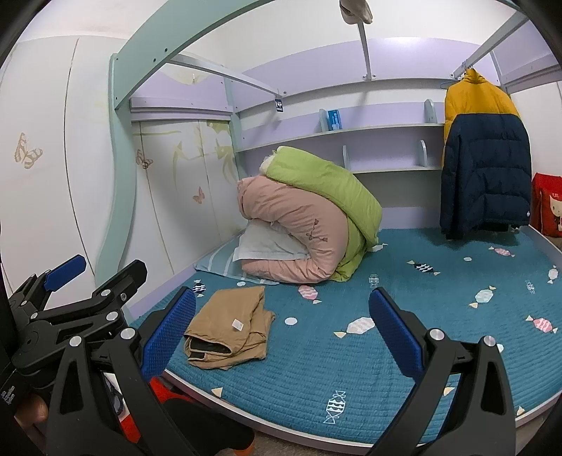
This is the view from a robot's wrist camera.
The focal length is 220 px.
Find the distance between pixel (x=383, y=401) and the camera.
It's 32.9cm away.
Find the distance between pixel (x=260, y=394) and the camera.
It's 41.9cm away.
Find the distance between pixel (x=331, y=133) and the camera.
It's 106.6cm away.
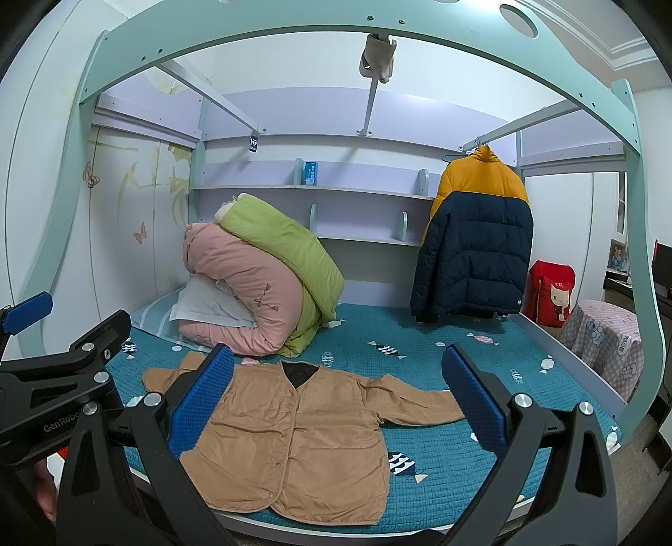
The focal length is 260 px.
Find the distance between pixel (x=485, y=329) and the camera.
It's 113.8cm away.
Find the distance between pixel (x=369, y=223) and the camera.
It's 128.9cm away.
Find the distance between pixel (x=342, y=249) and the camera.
It's 136.2cm away.
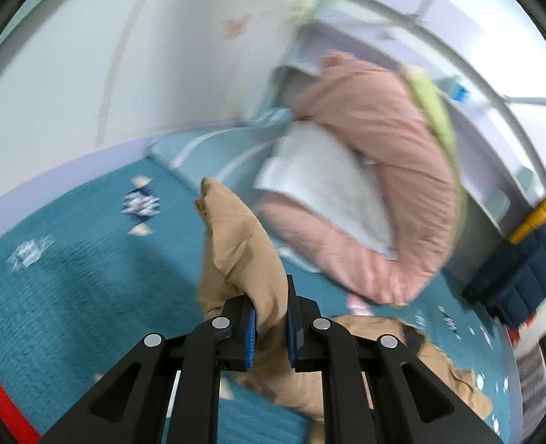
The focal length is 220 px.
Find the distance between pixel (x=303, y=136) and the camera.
It's 45.1cm away.
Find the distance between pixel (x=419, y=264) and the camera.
It's 39.8cm away.
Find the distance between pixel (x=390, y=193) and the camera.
It's 42.0cm away.
